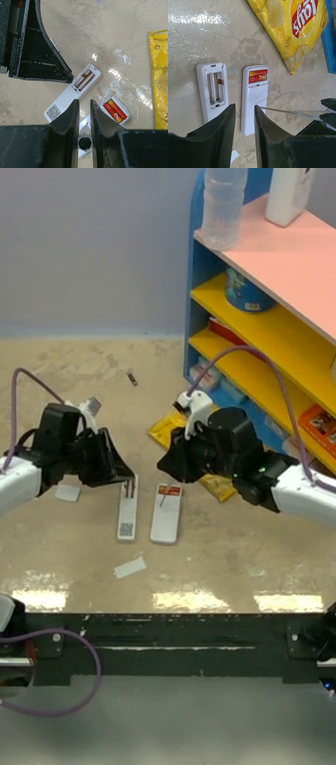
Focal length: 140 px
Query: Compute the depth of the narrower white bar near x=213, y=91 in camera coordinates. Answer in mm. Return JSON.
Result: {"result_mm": 196}
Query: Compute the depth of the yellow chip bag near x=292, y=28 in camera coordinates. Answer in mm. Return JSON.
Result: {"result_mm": 257}
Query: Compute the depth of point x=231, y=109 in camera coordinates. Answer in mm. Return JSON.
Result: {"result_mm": 125}
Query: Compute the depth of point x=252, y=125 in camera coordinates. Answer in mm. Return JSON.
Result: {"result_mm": 266}
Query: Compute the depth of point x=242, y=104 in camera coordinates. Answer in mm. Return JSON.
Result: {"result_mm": 246}
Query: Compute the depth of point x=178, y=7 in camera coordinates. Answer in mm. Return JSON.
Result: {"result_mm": 150}
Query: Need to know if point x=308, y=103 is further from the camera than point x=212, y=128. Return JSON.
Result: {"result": true}
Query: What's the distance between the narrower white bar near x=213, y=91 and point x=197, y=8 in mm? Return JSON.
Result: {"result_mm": 107}
